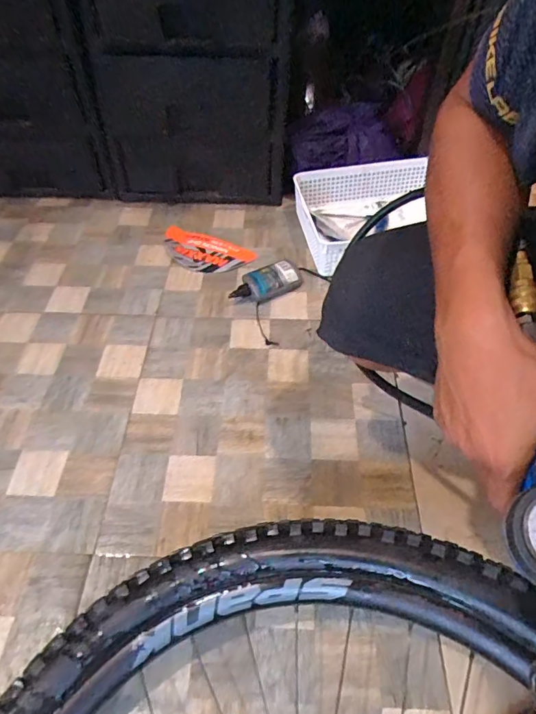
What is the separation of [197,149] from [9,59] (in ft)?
1.213

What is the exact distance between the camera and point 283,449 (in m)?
0.643

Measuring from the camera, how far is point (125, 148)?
99.8 centimetres

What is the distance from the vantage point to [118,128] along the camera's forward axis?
97.4 cm

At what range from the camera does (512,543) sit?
271 mm

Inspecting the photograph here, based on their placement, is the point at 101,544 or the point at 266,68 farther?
the point at 266,68

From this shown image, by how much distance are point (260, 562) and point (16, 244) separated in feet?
2.645

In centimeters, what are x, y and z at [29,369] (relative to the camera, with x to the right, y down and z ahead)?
(-37.9, 2.0, 72.9)

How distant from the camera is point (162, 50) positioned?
78.9cm

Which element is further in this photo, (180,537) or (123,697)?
(180,537)

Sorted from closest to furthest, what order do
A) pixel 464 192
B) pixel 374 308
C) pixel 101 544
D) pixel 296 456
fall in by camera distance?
pixel 464 192 < pixel 374 308 < pixel 101 544 < pixel 296 456

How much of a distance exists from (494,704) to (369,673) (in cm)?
12.2

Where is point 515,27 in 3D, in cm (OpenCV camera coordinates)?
(15.6, -20.8, 29.0)

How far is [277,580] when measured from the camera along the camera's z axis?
0.449m

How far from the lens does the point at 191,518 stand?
58.4 centimetres

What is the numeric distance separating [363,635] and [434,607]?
0.414 feet

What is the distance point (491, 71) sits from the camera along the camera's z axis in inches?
12.77

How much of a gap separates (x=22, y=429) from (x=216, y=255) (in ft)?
1.520

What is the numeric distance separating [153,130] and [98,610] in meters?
0.924

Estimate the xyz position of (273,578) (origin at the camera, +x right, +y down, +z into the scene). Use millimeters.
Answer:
(6, 217, 450)

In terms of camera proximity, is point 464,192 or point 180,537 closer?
point 464,192

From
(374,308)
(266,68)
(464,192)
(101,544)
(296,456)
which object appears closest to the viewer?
(464,192)

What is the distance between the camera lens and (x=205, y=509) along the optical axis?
0.590m
